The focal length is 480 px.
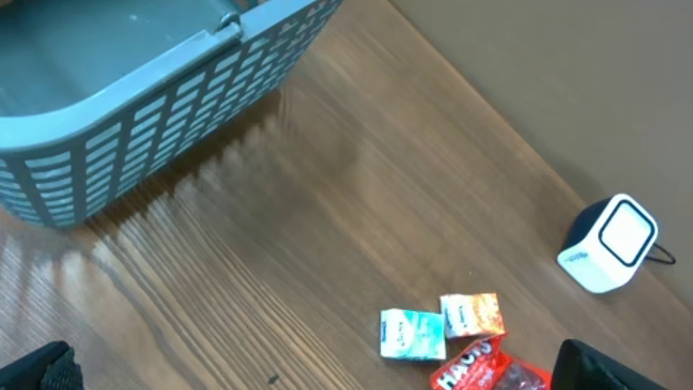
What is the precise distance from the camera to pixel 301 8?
316mm

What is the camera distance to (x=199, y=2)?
587 millimetres

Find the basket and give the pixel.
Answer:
(113, 155)

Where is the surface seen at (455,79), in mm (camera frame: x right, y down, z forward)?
(179, -190, 793)

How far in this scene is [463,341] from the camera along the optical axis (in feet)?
1.95

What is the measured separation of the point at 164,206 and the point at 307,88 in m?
0.26

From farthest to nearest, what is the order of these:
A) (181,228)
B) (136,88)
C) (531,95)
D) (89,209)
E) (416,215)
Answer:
(531,95) → (416,215) → (181,228) → (89,209) → (136,88)

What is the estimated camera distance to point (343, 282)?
0.56m

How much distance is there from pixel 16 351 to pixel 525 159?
2.383 feet

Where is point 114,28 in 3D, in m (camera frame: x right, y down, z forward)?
(-0.265, -0.190, 0.524)

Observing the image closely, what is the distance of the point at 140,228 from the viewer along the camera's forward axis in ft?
1.57

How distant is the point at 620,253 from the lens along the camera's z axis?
68.7cm

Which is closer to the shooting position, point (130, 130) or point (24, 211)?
point (130, 130)

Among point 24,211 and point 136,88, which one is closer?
point 136,88

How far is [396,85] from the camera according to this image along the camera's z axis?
2.386 feet

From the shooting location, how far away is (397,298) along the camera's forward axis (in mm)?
579

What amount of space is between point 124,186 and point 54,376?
0.40m

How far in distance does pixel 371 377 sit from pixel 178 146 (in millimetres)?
323
